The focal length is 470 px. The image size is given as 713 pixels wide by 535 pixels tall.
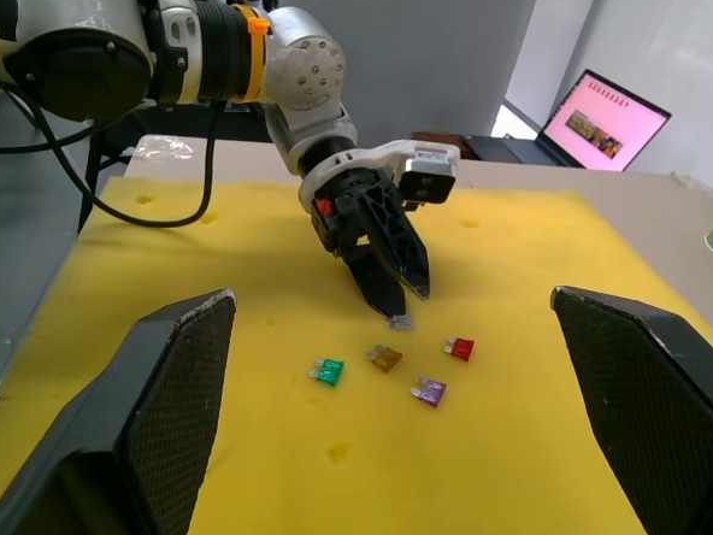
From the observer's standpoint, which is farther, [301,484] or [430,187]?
[430,187]

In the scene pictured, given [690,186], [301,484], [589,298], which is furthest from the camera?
[690,186]

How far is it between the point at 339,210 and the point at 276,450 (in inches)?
6.04

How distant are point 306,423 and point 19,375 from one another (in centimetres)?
16.5

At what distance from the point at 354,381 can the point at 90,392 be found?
0.240m

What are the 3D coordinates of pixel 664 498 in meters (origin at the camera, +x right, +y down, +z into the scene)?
(0.045, 0.034, 0.069)

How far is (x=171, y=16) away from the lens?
26.4 cm

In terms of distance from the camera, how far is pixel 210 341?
0.086m

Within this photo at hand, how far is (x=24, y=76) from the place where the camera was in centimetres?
22.5

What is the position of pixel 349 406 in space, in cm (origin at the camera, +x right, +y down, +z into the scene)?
(-0.4, 8.2, 27.9)

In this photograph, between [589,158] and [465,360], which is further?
[589,158]

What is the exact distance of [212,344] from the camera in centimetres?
8.8

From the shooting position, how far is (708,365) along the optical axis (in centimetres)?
6.6

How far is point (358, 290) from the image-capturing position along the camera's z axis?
35.9cm

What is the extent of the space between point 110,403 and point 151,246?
333mm

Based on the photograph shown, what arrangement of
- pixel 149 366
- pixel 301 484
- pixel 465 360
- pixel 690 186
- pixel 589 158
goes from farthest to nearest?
pixel 589 158
pixel 690 186
pixel 465 360
pixel 301 484
pixel 149 366

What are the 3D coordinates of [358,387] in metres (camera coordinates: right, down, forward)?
(0.001, 0.073, 0.290)

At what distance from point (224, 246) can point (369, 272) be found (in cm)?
11.9

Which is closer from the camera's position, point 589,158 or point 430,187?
point 430,187

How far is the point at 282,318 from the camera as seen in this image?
327 millimetres

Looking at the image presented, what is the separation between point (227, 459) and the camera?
242 mm

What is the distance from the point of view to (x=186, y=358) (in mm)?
74

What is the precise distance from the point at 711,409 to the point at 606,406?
0.025 m
